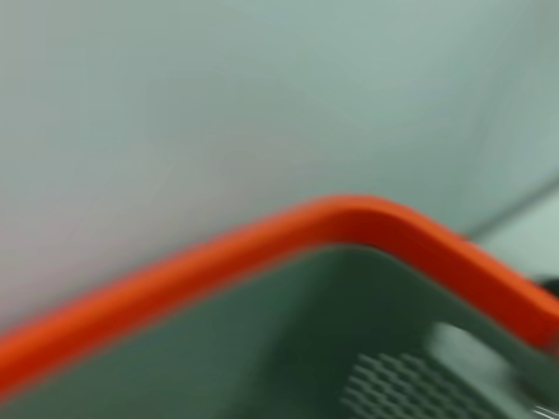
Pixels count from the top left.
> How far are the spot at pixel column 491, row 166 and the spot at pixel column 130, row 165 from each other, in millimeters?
359 mm
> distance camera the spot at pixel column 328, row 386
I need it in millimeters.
429 mm
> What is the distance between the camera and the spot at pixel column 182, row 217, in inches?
14.1 in
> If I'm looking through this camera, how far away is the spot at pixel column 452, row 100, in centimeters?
48.2 cm
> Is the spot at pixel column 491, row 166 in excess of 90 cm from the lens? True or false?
false
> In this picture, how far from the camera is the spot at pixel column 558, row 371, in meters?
0.324 m
